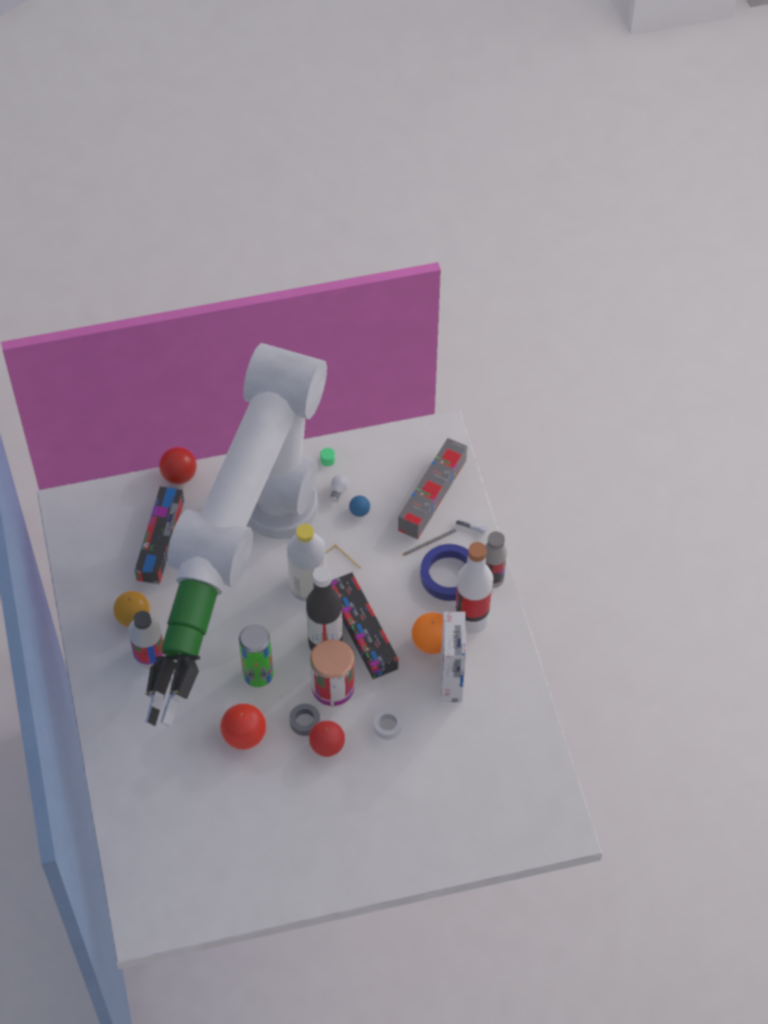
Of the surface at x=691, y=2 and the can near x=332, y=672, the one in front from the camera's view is the can near x=332, y=672.
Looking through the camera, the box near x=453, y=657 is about 3.2 m away.
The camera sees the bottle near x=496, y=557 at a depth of 3.4 m.
